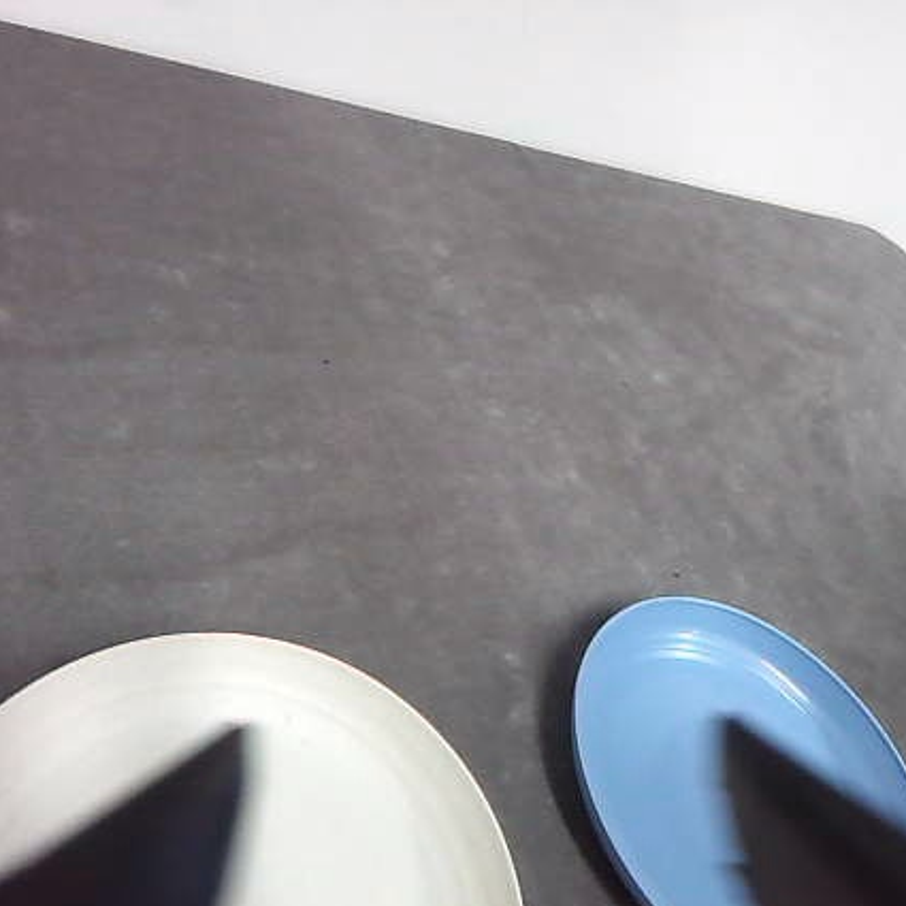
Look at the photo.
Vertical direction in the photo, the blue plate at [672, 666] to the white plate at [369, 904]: down.
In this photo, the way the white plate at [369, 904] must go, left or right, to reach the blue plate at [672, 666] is right.
